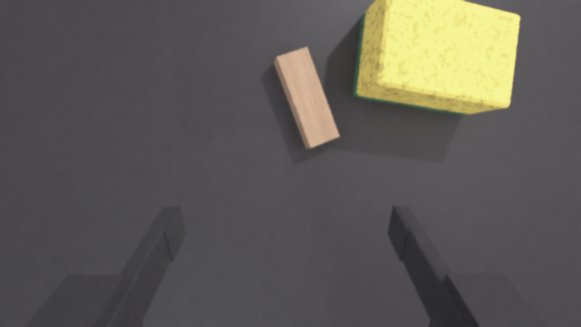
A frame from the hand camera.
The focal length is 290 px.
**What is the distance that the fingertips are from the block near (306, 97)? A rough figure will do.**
9 centimetres away.

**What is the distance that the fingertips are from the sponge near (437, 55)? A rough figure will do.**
13 centimetres away.

